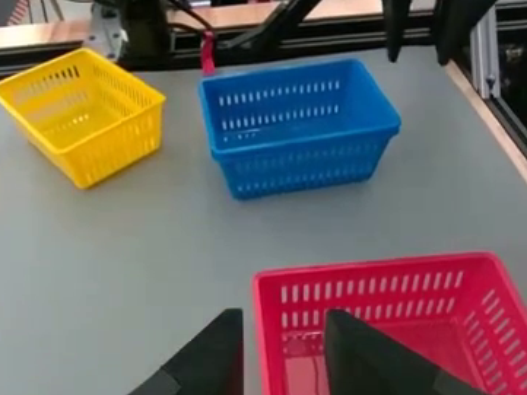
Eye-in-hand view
To get the tool pointing straight at the top blue basket seen at (x=301, y=118), which way do I go and by how much?
Answer: Right: 47 millimeters and up: 16 millimeters
How far is the red basket seen at (x=440, y=300) displaced sideways from the gripper fingers?
Answer: Right: 119 millimeters
How far past the fingertips, in the pointing direction, is the red basket seen at (x=440, y=300)?
Answer: Approx. 182 millimeters
What's the depth of the top blue basket seen at (x=301, y=118) in this frame?
Answer: Approx. 465 millimeters
